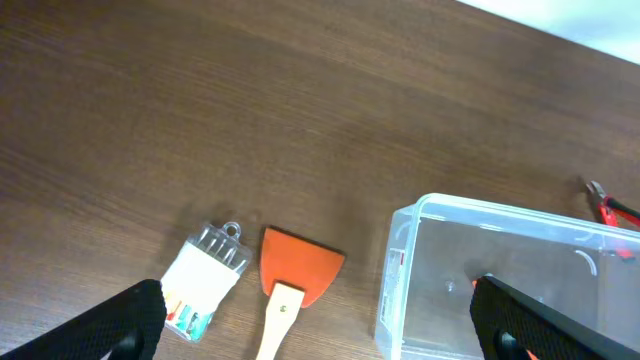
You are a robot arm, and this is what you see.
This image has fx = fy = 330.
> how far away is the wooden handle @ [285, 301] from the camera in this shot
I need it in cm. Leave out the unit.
35.5
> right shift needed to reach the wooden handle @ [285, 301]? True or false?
false
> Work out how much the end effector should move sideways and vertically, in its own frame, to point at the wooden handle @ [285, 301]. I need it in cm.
left by 3.9; down by 20.2
